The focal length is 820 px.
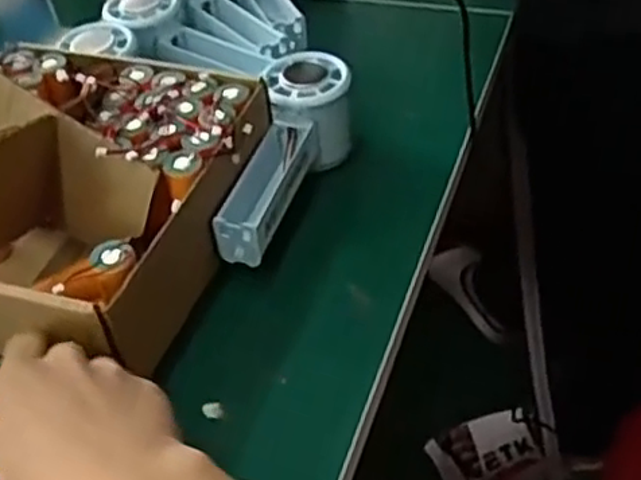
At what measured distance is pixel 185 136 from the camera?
0.45 meters

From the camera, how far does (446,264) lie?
1.44m

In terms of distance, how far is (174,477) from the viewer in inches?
10.84

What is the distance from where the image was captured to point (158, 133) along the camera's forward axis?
0.46 m

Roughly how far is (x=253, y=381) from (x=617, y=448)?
0.83 meters

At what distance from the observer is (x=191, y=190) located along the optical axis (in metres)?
0.42

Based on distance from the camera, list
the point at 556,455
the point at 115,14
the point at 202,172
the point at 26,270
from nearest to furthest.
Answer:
the point at 202,172 < the point at 26,270 < the point at 115,14 < the point at 556,455

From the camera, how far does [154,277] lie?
40.3cm

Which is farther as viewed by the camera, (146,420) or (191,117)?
(191,117)

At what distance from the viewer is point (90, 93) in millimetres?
478

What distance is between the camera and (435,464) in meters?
1.13

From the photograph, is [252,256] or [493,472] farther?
[493,472]

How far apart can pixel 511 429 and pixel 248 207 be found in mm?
783

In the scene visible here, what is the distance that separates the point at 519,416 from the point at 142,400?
3.007ft

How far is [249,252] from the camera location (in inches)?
17.90

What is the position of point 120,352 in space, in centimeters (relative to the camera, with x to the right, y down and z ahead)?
(-9.4, 5.3, 38.4)

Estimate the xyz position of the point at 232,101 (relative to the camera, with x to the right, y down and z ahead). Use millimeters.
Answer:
(-51, -80, 474)

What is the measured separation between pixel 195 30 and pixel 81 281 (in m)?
0.30

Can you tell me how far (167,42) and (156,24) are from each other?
14mm

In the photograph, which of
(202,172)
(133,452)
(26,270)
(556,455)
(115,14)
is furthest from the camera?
(556,455)

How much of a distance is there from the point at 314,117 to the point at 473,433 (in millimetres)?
791

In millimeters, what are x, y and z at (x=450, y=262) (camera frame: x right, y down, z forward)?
(228, 40, 1448)

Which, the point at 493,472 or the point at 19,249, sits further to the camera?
the point at 493,472
